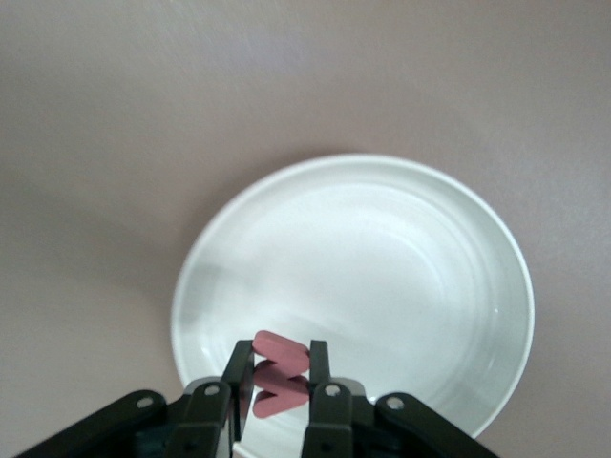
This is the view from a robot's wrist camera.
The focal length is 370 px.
From where this photo was taken, how far away is the surface at (169, 391) (centimeters)? Roughly is fine.
Answer: 24
Could you estimate how far the surface at (556, 401) is from the camera (centimeters)? Roughly is fine.
Answer: 24
So how far away from us is the surface at (558, 273) in this picture (centimeters)? Roughly is fine.
Answer: 22
How much farther than the surface at (293, 368) is the surface at (141, 305) from the camera (centimeters)? Roughly is fine.
Answer: 7
